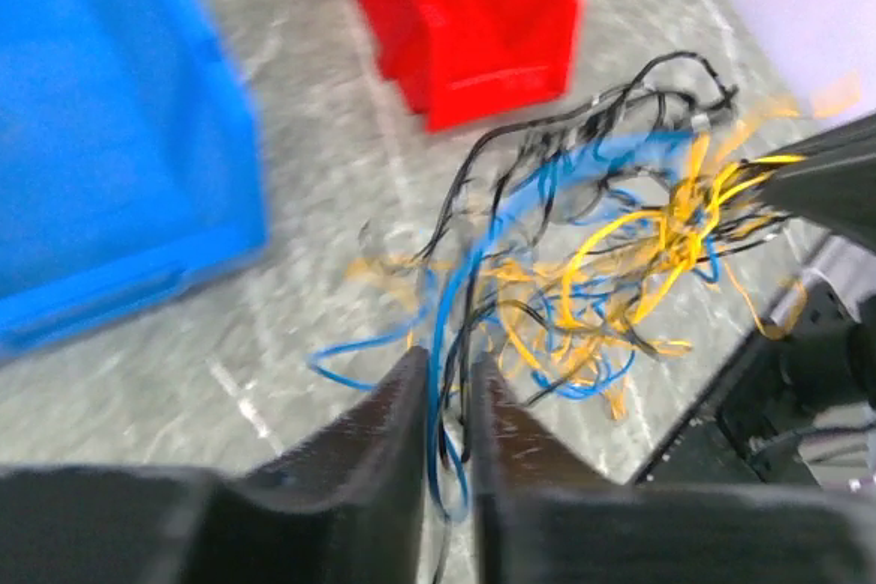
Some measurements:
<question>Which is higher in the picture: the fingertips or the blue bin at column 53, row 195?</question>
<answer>The blue bin at column 53, row 195 is higher in the picture.</answer>
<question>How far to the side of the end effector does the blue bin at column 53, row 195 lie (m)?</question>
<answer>Should be 0.201 metres to the left.</answer>
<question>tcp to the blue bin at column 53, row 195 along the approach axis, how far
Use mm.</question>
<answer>148 millimetres or so.</answer>
